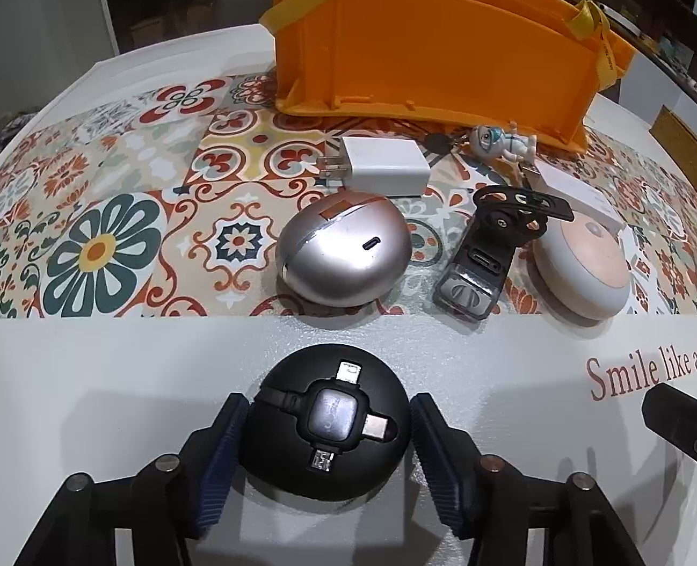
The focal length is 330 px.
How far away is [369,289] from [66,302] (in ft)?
0.55

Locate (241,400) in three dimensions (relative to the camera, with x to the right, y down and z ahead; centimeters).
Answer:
(-3.7, 4.0, 10.5)

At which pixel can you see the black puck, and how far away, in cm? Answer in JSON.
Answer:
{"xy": [325, 429], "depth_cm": 9.3}

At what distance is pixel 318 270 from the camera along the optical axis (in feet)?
0.42

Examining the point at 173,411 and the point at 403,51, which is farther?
the point at 403,51

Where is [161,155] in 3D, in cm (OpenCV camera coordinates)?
(-13.8, -10.0, 20.7)

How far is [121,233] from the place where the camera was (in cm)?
16.4

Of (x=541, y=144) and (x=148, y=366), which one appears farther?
(x=541, y=144)

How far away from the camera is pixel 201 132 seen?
0.736ft

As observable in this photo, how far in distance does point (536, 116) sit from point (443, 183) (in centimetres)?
14.0

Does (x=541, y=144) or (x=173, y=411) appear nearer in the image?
(x=173, y=411)

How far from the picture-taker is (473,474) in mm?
71

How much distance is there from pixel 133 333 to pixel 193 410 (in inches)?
1.99

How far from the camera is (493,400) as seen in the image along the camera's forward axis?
129 millimetres

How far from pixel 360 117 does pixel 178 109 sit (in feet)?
0.56

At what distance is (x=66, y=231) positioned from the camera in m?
0.16

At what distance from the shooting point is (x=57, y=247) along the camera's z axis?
157 millimetres

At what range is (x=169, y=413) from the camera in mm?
115
